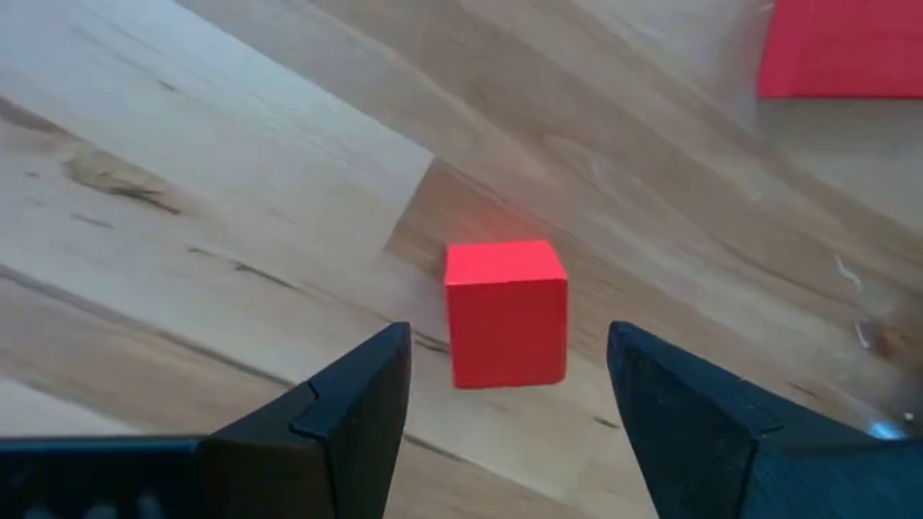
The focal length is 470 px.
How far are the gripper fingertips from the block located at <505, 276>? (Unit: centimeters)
1.6 cm
